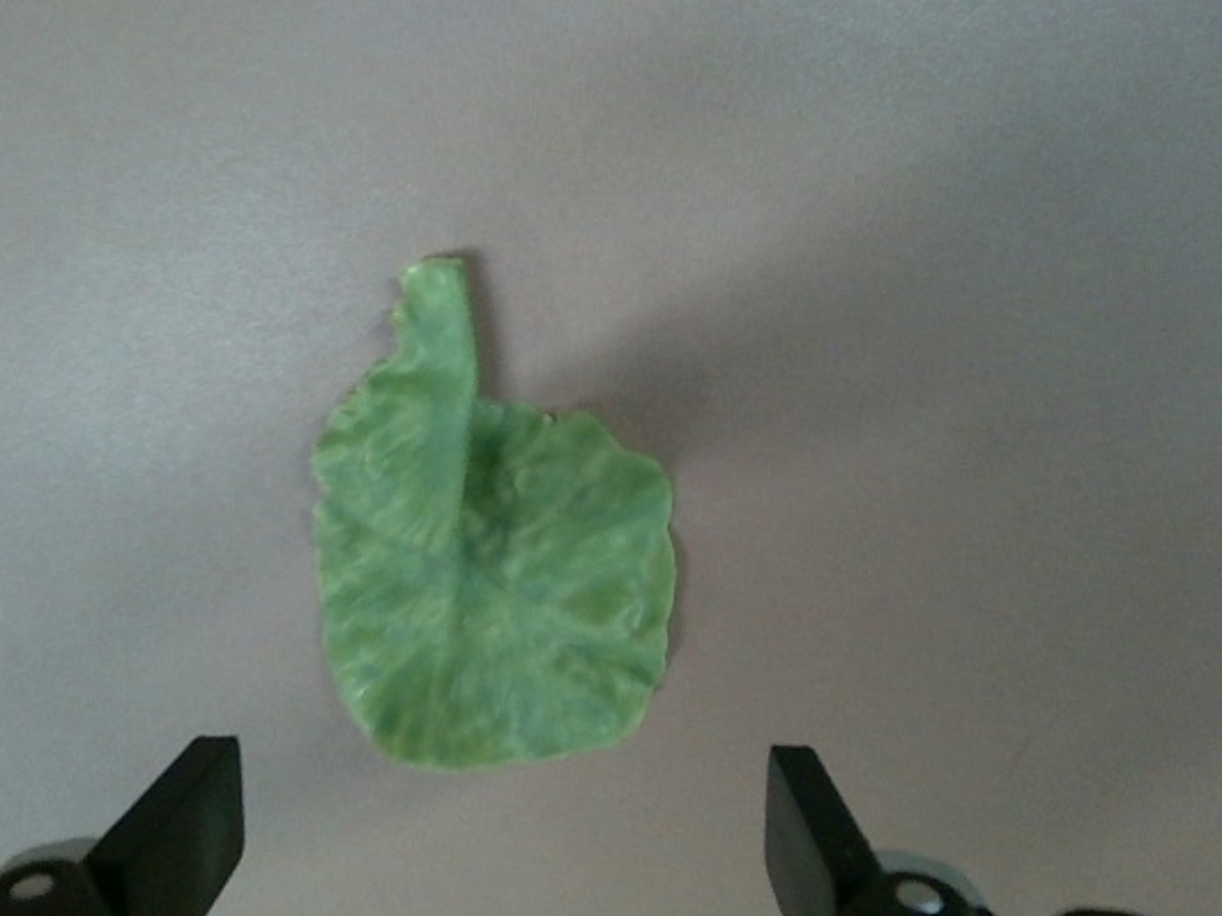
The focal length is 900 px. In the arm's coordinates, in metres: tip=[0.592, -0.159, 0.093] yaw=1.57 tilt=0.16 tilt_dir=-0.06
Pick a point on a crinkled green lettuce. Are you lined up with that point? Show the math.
Crinkled green lettuce: pixel (491, 535)
Going straight down, the gripper lands at: (527, 592)
Error right in the picture ≈ -0.010 m
Error up in the picture ≈ 0.017 m
Picture right, in the arm's axes = (cos(yaw), sin(yaw)) = (cos(1.57), sin(1.57)) = (0.001, 1.000)
Picture up, in the arm's axes = (-sin(yaw), cos(yaw)) = (-1.000, 0.001)
Move = error right × picture right + error up × picture up = -0.010 × (0.001, 1.000) + 0.017 × (-1.000, 0.001) = (-0.017, -0.010) m
Target = tip + move = (0.592, -0.159) + (-0.017, -0.010) = (0.575, -0.169) m
Distance to move = √((-0.017)² + (-0.010)²) = 0.01972 m
Lined up (within 0.02 m)? 0.01972 < 0.02, so yes
